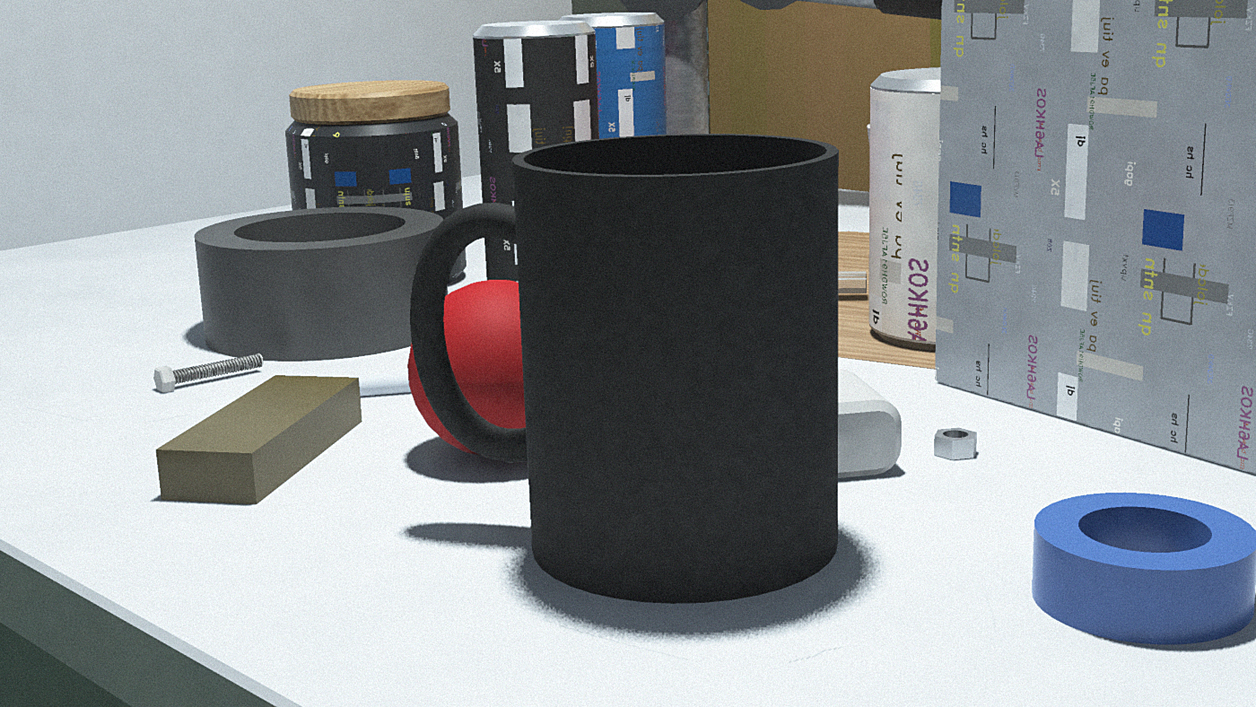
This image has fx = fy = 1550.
Relative to the camera, the surface at (x=608, y=7) sits at a depth of 470.6 centimetres.
The z-distance from the camera to the surface at (x=766, y=259) is 38.3 centimetres.
From the lens, the surface at (x=331, y=248) is about 64.5 centimetres away.
